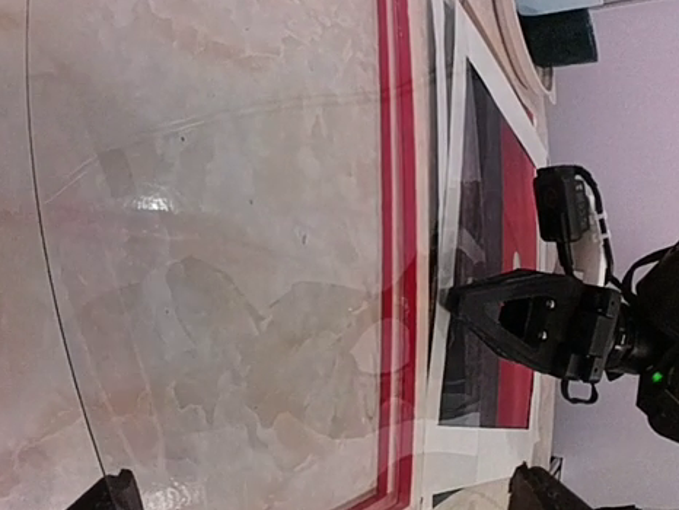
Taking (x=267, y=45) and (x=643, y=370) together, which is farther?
(x=643, y=370)

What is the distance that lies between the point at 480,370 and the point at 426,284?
0.130 meters

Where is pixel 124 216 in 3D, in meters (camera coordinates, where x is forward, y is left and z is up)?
(0.165, 0.073, 0.013)

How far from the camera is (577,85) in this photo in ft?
2.423

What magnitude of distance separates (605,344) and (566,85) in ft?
1.901

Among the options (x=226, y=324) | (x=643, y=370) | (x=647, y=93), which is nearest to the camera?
(x=226, y=324)

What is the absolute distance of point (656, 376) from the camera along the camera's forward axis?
324 mm

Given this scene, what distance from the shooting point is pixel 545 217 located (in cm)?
35.0

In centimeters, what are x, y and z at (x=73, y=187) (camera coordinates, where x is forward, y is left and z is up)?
(14.9, 8.5, 2.2)

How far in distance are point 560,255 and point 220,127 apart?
0.265 m

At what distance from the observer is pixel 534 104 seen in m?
0.641

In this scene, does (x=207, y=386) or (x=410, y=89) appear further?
(x=410, y=89)

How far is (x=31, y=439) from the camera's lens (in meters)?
0.132

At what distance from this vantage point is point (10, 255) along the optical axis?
132 millimetres

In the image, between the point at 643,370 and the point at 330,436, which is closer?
the point at 330,436

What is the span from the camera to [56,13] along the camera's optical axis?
141 millimetres

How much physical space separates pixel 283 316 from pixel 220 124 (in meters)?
0.088

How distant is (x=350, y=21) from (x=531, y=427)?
46.9cm

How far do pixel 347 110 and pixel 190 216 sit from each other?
0.125m

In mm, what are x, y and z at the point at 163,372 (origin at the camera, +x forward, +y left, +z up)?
(176, 63, -43)

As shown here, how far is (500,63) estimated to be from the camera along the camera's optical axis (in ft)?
1.673

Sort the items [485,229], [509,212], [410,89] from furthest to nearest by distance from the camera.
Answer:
[509,212] → [485,229] → [410,89]

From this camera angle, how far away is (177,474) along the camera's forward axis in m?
0.176
